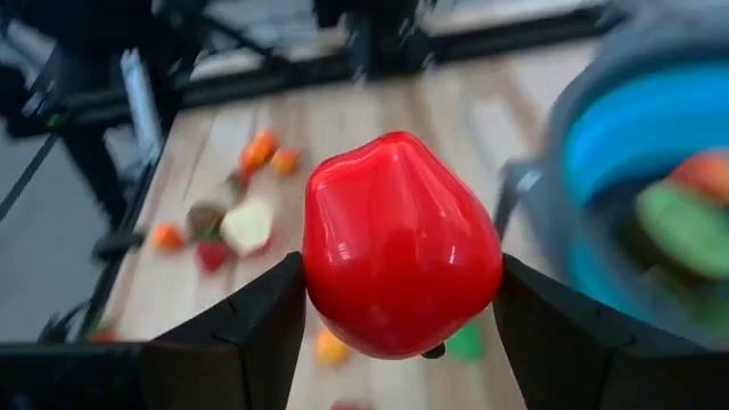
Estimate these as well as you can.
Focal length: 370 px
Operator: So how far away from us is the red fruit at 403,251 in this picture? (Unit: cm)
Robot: 8.3 centimetres.
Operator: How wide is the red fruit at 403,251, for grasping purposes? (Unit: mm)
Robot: 48 millimetres.
